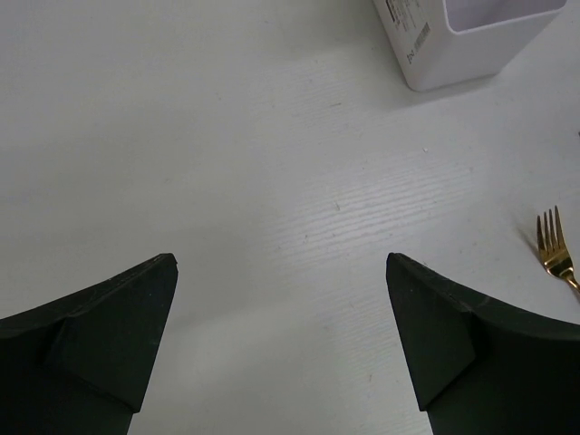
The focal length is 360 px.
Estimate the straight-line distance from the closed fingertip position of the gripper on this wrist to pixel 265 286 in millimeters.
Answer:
115

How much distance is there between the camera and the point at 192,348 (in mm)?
248

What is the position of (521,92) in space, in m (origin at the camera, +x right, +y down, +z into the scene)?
(0.200, -0.113, 0.307)

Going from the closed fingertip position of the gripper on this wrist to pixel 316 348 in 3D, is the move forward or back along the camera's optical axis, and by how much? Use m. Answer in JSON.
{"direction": "forward", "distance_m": 0.102}

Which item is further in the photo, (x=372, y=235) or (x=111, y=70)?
(x=111, y=70)

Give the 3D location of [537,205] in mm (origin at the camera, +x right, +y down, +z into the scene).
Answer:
(199, -14, 284)

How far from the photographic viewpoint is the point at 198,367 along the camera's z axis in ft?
0.804

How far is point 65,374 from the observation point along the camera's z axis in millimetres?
79

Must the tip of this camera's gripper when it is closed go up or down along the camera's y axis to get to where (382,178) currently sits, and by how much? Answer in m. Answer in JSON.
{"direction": "up", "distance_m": 0.051}

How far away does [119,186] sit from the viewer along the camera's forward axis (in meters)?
0.271

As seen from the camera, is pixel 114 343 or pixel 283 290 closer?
pixel 114 343

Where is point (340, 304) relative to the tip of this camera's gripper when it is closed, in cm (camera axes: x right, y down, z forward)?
(4.1, 4.4, 11.0)

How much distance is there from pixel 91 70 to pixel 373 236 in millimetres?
268

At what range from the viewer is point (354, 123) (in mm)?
292

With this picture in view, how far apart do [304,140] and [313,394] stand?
0.190 metres

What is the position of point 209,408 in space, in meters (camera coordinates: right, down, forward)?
(-0.056, 0.126, 0.240)

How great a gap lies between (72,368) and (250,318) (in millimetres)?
177

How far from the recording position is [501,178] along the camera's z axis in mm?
288

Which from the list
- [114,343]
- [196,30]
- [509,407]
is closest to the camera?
[509,407]

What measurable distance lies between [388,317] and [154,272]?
0.184m

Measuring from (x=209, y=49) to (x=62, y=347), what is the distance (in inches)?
11.20

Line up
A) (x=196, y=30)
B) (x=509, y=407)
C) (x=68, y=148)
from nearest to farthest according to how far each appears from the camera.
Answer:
(x=509, y=407), (x=68, y=148), (x=196, y=30)

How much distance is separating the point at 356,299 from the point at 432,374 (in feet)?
0.520

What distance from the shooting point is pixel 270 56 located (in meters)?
0.302

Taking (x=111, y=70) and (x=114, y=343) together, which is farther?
(x=111, y=70)

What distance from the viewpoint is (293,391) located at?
0.244 m

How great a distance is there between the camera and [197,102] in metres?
0.289
